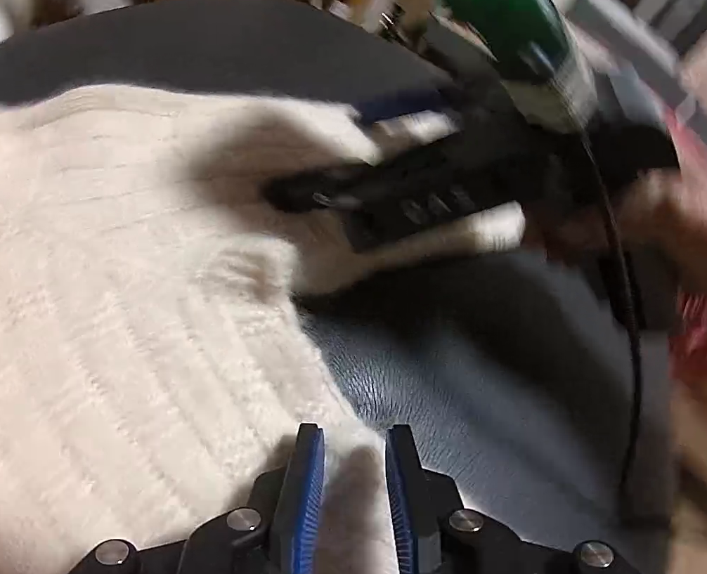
Give the depth of the point at (124,401) relative to the camera. Use cm. Number only. -> 10.2
What's the camera's distance to the point at (253,442)? Use cm. Number only. -> 11.1
Pick the farther one: the point at (495,456) or the point at (363,20). -> point at (363,20)
In this picture, how far from the camera is the point at (501,374)? Use cm. Number only. -> 17.9
I need to know if the point at (294,288) is closer than 20 centimeters to the camera. True or false? -> true
I'd like to know the distance between the point at (495,456) and the point at (294,288). Use cm. Number only. -> 10.0
Estimate how far from the lens the point at (440,46) is. Use cm. Number only. -> 213.9
